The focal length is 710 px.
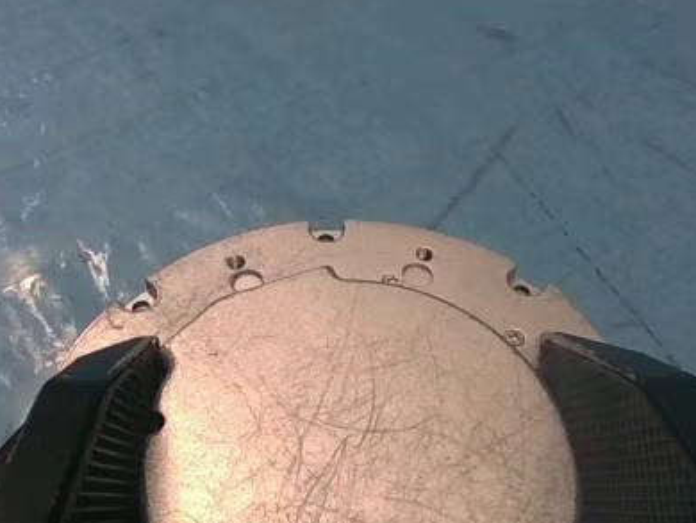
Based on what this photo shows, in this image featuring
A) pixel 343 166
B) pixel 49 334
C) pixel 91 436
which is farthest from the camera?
pixel 343 166

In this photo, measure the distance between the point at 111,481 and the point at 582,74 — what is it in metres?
0.189

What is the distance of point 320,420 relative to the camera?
90 millimetres

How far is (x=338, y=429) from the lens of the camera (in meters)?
0.089

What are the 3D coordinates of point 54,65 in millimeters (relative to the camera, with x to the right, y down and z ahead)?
(-88, -59, 203)

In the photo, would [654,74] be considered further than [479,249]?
Yes

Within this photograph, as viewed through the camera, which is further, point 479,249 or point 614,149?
point 614,149

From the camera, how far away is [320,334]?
0.330 ft

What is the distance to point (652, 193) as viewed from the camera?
0.614ft

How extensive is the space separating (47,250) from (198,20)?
10.0 cm

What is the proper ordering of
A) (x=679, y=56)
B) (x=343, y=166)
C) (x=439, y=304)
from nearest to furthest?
(x=439, y=304)
(x=343, y=166)
(x=679, y=56)

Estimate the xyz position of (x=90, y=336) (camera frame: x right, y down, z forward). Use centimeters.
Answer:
(-4.0, 1.2, 10.6)

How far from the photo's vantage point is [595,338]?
110 mm

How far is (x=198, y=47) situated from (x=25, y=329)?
10.8cm

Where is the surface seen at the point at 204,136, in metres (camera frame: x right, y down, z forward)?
(-0.039, -0.034, 0.188)

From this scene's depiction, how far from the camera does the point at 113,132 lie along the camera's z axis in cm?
18.6

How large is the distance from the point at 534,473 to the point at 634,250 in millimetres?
101

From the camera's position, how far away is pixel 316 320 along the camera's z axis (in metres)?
0.103

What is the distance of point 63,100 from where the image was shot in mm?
193

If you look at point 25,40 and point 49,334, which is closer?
point 49,334

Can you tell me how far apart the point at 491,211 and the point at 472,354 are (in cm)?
8.5

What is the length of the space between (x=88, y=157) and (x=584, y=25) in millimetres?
160

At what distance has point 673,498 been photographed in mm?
74
